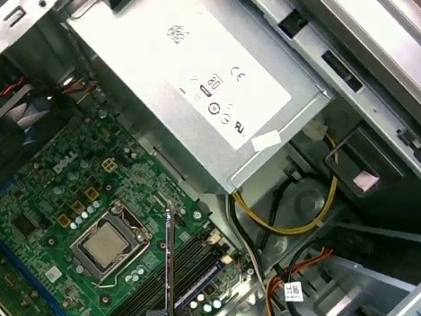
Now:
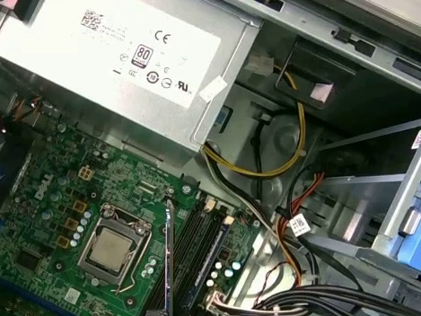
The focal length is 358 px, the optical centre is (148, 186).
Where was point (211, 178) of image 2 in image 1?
[224, 213]
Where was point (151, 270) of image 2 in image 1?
[136, 278]
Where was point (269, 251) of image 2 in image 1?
[252, 302]
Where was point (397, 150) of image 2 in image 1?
[413, 259]
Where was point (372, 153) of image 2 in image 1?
[386, 251]
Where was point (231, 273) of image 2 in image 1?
[209, 309]
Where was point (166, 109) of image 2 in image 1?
[215, 143]
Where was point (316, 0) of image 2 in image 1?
[395, 95]
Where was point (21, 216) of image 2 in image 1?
[33, 182]
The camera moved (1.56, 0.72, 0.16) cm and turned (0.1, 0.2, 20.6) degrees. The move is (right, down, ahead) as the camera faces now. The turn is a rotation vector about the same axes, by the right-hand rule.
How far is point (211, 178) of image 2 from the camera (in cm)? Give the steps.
Match in image 1: (224, 213)
Lens distortion: small
With the camera's turn undone = (224, 213) rotated by (-0.1, -0.2, -20.6) degrees = (227, 185)
Parallax in x = 227 - 211 = 16 px
Pixels from centre = 227 - 148 = 79 px
Depth = (focal length * move right - pixels from centre * move ahead) / parallax = (358 * 1.56 - 79 * 0.16) / 16 = (558.48 - 12.64) / 16 = 545.84 / 16 = 34.1 cm
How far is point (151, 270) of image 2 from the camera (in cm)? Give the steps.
Match in image 1: (136, 278)
Lens distortion: small
With the camera's turn undone = (136, 278) rotated by (-0.1, -0.2, -20.6) degrees = (168, 277)
Parallax in x = 168 - 151 = 17 px
Pixels from centre = 168 - 148 = 20 px
Depth = (focal length * move right - pixels from centre * move ahead) / parallax = (358 * 1.56 - 20 * 0.16) / 17 = (558.48 - 3.2) / 17 = 555.28 / 17 = 32.7 cm
